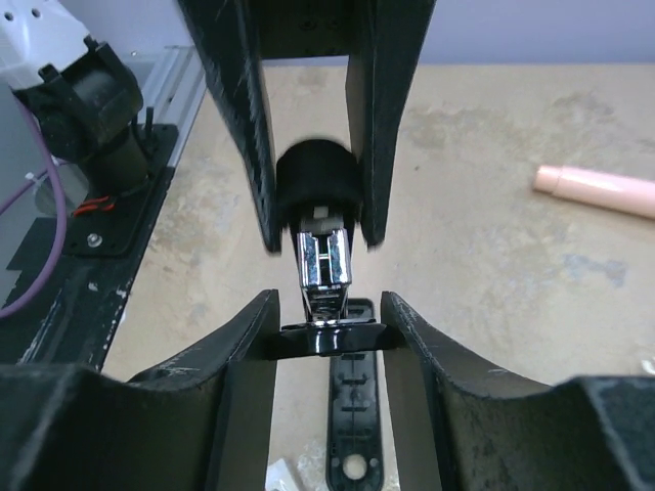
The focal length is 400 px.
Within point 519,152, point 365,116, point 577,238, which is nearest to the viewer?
point 365,116

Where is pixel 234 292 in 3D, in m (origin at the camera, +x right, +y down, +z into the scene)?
(-0.093, 0.037, 0.374)

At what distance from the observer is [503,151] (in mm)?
468

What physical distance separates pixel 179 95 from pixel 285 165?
504 mm

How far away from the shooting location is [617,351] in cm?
32.7

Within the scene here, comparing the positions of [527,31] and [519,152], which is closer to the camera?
[519,152]

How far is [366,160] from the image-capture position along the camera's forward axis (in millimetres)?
124

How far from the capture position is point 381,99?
0.376 feet

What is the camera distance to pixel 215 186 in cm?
45.3

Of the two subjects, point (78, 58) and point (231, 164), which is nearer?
point (78, 58)

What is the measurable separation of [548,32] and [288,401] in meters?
0.671

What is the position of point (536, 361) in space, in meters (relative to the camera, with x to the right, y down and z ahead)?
(0.164, 0.090, 0.325)

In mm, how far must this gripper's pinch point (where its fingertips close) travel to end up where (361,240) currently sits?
256

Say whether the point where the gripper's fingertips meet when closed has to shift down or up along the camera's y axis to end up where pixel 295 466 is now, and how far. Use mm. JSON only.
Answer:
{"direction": "down", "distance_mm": 137}

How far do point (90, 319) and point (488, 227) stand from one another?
0.387 m

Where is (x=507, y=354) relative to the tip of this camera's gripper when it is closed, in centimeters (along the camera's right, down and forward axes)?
(14.3, 6.7, 18.0)

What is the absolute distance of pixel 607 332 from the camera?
0.337 metres

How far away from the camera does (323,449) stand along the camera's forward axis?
29.4 cm

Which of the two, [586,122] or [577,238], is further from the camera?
[586,122]

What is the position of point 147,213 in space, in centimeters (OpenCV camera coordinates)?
(-20.1, -4.1, 42.9)

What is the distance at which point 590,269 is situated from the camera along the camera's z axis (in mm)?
373

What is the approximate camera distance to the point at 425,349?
0.089 meters

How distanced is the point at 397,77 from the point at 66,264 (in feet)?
1.315

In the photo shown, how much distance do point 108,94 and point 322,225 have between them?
0.326 m

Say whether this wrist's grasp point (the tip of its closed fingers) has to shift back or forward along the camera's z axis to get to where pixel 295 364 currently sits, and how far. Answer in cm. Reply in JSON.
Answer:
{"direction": "back", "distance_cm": 3.9}

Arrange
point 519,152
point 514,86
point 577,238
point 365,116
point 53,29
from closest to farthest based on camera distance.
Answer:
1. point 365,116
2. point 53,29
3. point 577,238
4. point 519,152
5. point 514,86

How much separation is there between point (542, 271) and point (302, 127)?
323 mm
